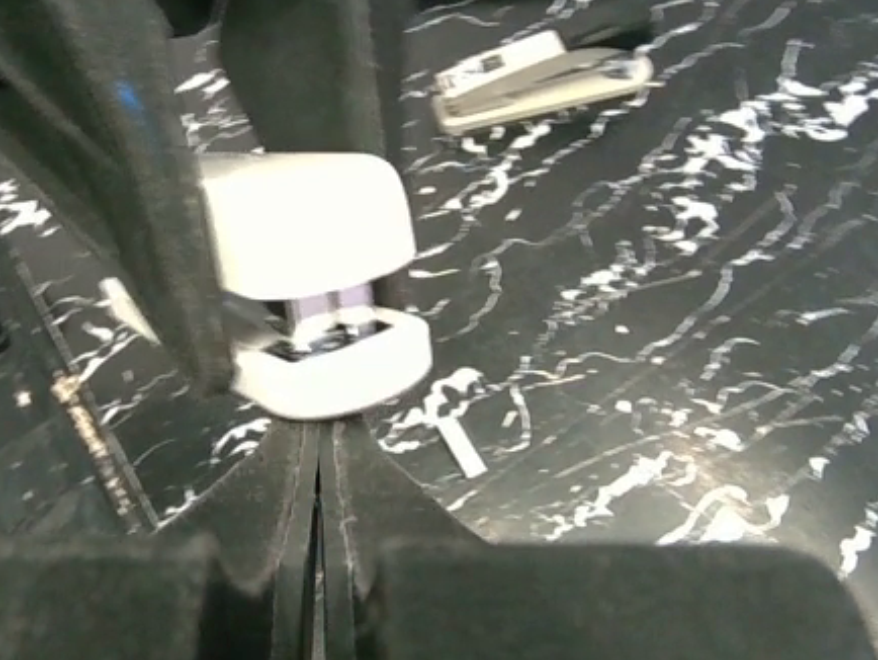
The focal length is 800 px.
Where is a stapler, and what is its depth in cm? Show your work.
Location: (567, 67)
Opposite edges: (535, 36), (554, 113)
Size in pixels = sqrt((554 - 535)**2 + (113 - 36)**2) = 79 px
Actual size ~ 5.6 cm
Depth = focal length * actual size / size in pixels = 800 * 5.6 / 79 = 56.7 cm
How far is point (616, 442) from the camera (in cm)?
44.1
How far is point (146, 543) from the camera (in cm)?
3.4
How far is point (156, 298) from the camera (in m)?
0.13
